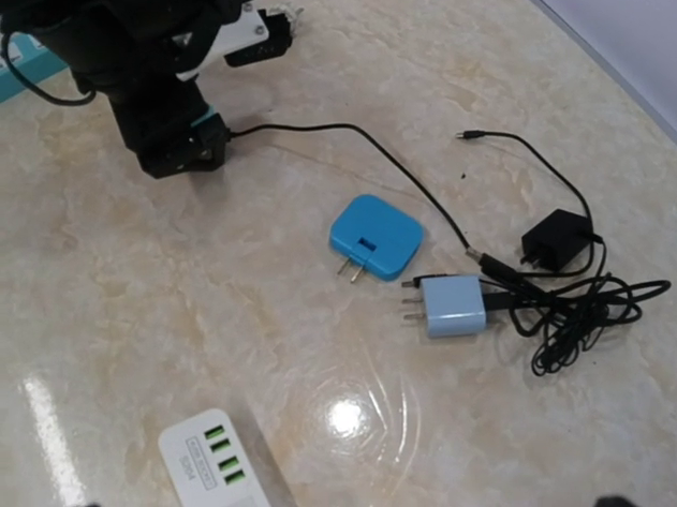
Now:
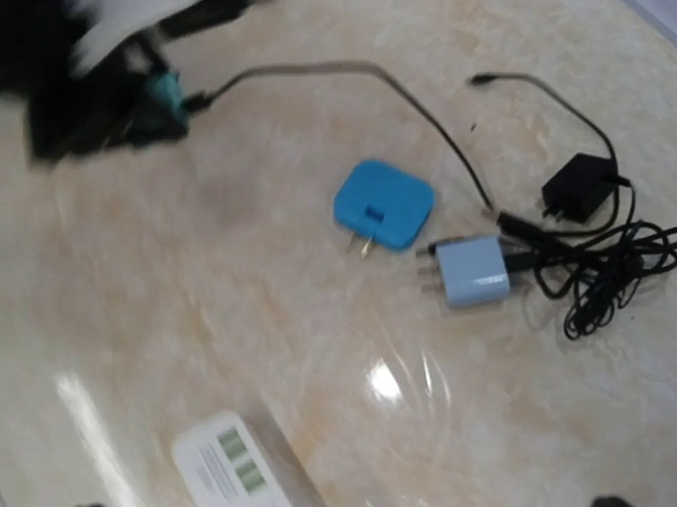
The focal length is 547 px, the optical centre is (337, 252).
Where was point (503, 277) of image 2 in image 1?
[481, 312]
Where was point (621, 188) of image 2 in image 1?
[594, 244]
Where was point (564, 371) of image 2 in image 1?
[528, 404]
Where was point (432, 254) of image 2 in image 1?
[417, 286]
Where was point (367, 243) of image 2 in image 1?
[358, 270]
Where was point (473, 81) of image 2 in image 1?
[464, 136]
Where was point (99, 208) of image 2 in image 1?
[108, 209]
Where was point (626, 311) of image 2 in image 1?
[589, 355]
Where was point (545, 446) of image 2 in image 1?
[506, 471]
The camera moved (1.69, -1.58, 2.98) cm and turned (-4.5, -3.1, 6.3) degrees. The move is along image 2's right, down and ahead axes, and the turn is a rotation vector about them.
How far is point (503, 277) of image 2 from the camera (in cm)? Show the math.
Same point in image 1: (481, 312)
Lens distortion: small
Without the rotation = (481, 312) rotated by (4.5, 3.1, -6.3) degrees = (516, 252)
Shift in y = 252 - 277 = -25 px
Pixels from centre = 252 - 252 = 0 px
Depth = (focal length * move down - pixels from centre * move ahead) / shift = (547 * (-1.58) - 0 * 2.98) / (-25) = (-864.26 - 0) / (-25) = -864.26 / (-25) = 34.6 cm
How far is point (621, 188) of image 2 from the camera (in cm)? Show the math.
Same point in image 1: (594, 244)
Lens distortion: too large to triangulate
Depth ≈ 41.1 cm
